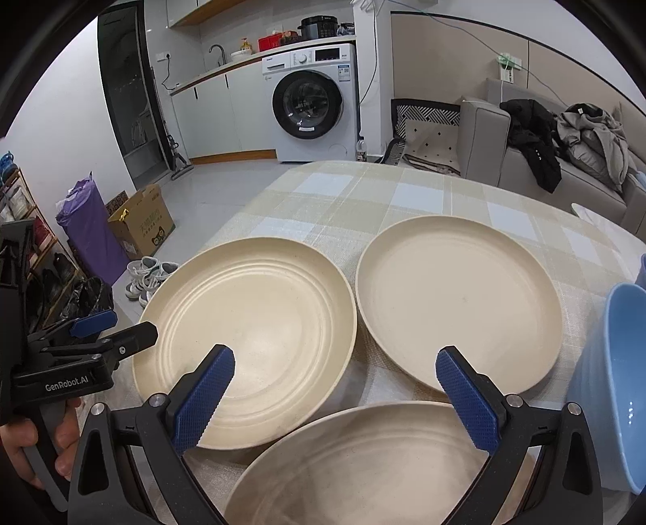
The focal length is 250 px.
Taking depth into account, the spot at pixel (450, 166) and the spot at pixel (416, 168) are 13 inches apart.
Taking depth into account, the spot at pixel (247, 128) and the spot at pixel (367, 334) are 85 inches apart.
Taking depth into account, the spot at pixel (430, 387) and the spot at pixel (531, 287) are 7 inches apart.
